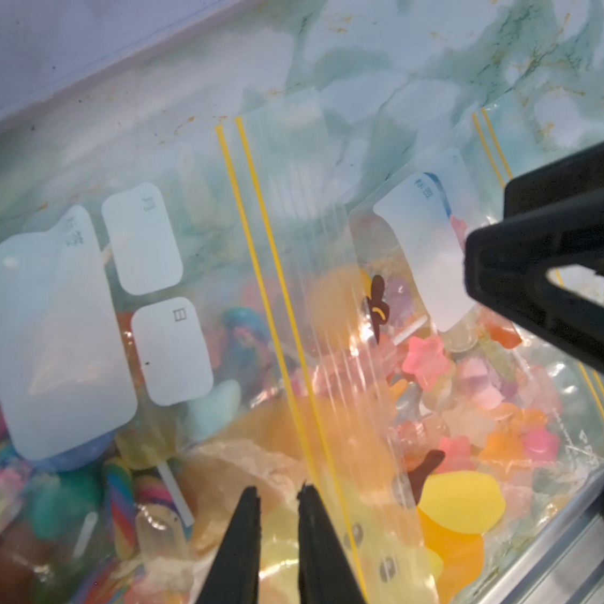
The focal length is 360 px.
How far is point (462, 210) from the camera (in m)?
0.15
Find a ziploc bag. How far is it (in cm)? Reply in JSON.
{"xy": [503, 430], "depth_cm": 16.5}
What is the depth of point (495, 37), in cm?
17.9
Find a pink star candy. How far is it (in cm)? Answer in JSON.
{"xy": [425, 363], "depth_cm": 15.0}
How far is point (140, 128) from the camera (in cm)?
13.6
